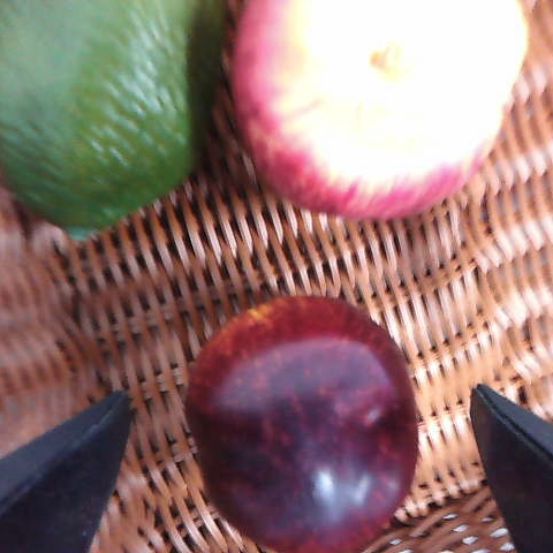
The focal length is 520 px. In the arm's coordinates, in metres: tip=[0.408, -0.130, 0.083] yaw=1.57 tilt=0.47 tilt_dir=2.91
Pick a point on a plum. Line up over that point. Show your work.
Plum: at (304, 427)
Where the gripper would land: (306, 402)
Error right in the picture ≈ -0.002 m
Error up in the picture ≈ -0.003 m
Picture right, in the arm's axes = (cos(yaw), sin(yaw)) = (cos(1.57), sin(1.57)) = (0.001, 1.000)
Picture up, in the arm's axes = (-sin(yaw), cos(yaw)) = (-1.000, 0.001)
Move = error right · picture right + error up · picture up = -0.002 · (0.001, 1.000) + (-0.003) · (-1.000, 0.001) = (0.003, -0.002) m
Goal = tip + move = (0.408, -0.130) + (0.003, -0.002) = (0.411, -0.132) m
Distance to move = √(0.003² + (-0.002)²) = 0.004 m
Lined up already (within 0.02 m)? 0.004 < 0.02, so yes
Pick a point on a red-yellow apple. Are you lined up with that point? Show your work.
Red-yellow apple: at (380, 93)
Where the gripper would land: (306, 402)
Error right in the picture ≈ 0.014 m
Error up in the picture ≈ 0.067 m
Picture right, in the arm's axes = (cos(yaw), sin(yaw)) = (cos(1.57), sin(1.57)) = (0.001, 1.000)
Picture up, in the arm's axes = (-sin(yaw), cos(yaw)) = (-1.000, 0.001)
Move = error right · picture right + error up · picture up = 0.014 · (0.001, 1.000) + 0.067 · (-1.000, 0.001) = (-0.067, 0.014) m
Goal = tip + move = (0.408, -0.130) + (-0.067, 0.014) = (0.341, -0.116) m
Distance to move = √((-0.067)² + 0.014²) = 0.068 m
Lined up (within 0.02 m)? 0.068 ≥ 0.02, so no
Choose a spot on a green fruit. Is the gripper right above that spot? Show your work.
Green fruit: at (88, 97)
Where the gripper would land: (306, 402)
Error right in the picture ≈ -0.049 m
Error up in the picture ≈ 0.069 m
Picture right, in the arm's axes = (cos(yaw), sin(yaw)) = (cos(1.57), sin(1.57)) = (0.001, 1.000)
Picture up, in the arm's axes = (-sin(yaw), cos(yaw)) = (-1.000, 0.001)
Move = error right · picture right + error up · picture up = -0.049 · (0.001, 1.000) + 0.069 · (-1.000, 0.001) = (-0.069, -0.049) m
Goal = tip + move = (0.408, -0.130) + (-0.069, -0.049) = (0.339, -0.179) m
Distance to move = √((-0.069)² + (-0.049)²) = 0.085 m
Lined up (within 0.02 m)? 0.085 ≥ 0.02, so no
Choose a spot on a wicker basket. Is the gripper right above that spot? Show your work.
Wicker basket: at (501, 265)
Where the gripper would land: (306, 402)
Error right in the picture ≈ 0.070 m
Error up in the picture ≈ 0.038 m
Picture right, in the arm's axes = (cos(yaw), sin(yaw)) = (cos(1.57), sin(1.57)) = (0.001, 1.000)
Picture up, in the arm's axes = (-sin(yaw), cos(yaw)) = (-1.000, 0.001)
Move = error right · picture right + error up · picture up = 0.070 · (0.001, 1.000) + 0.038 · (-1.000, 0.001) = (-0.038, 0.070) m
Goal = tip + move = (0.408, -0.130) + (-0.038, 0.070) = (0.370, -0.060) m
Distance to move = √((-0.038)² + 0.070²) = 0.080 m
Lined up (within 0.02 m)? 0.080 ≥ 0.02, so no
